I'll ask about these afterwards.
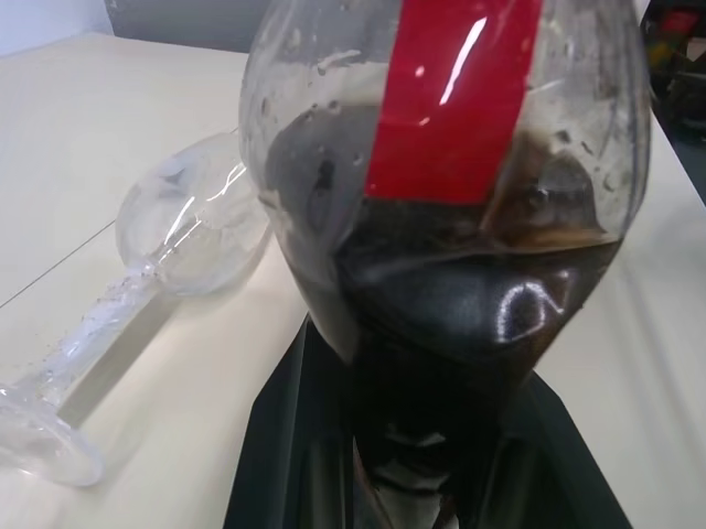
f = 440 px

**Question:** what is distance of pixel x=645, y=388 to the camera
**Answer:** 20.2 cm

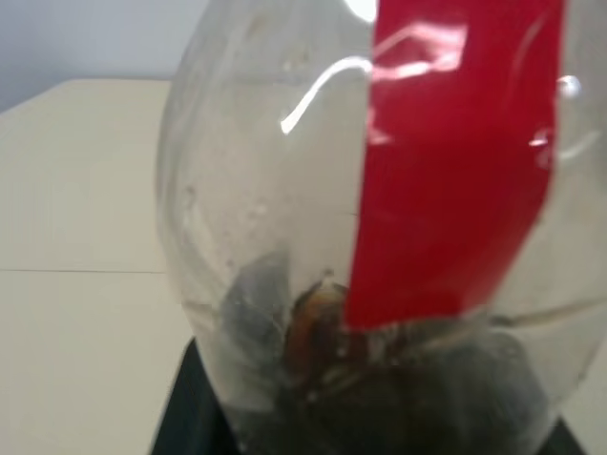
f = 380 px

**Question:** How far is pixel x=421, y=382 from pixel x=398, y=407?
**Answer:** 1.6 cm

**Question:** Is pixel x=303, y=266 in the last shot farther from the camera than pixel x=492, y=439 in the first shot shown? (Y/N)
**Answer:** Y

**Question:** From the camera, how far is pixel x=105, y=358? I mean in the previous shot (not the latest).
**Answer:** 20.5 cm

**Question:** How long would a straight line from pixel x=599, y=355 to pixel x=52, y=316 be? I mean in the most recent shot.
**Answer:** 24.7 cm

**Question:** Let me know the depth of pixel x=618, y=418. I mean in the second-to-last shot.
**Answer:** 19.1 cm

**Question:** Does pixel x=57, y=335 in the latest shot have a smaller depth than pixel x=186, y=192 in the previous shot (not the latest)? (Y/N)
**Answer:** Y

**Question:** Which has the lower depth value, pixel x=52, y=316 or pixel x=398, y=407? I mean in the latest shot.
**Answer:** Pixel x=398, y=407

